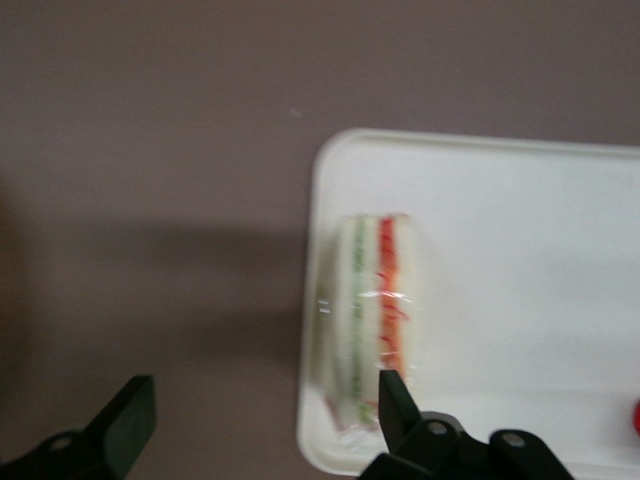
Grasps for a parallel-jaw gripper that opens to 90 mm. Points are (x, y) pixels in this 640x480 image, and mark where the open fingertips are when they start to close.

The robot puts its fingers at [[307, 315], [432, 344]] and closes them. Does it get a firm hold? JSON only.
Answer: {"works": true}

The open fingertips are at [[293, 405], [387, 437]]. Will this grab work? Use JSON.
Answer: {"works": false, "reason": "slips"}

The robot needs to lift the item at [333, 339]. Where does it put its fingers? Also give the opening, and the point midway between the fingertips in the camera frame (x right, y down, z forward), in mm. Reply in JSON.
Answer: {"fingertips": [[314, 319], [424, 324]], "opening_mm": 74, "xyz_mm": [31, 52, 261]}

